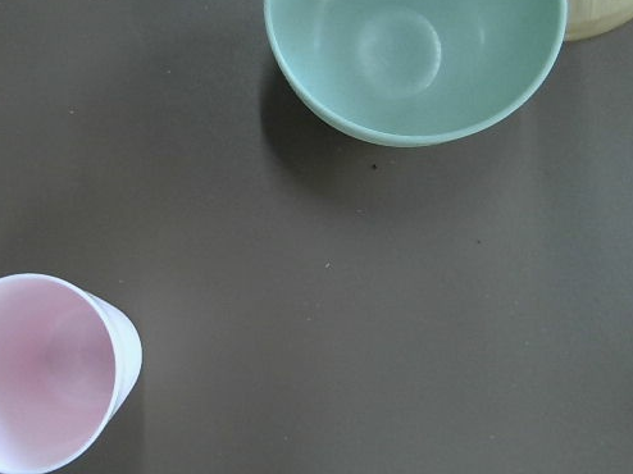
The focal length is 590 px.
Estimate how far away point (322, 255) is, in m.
0.311
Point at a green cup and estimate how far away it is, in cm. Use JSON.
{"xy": [415, 30], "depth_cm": 31.3}
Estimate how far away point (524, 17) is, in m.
0.278
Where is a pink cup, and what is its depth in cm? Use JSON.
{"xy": [36, 361], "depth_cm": 30.9}
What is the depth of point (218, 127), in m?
0.325
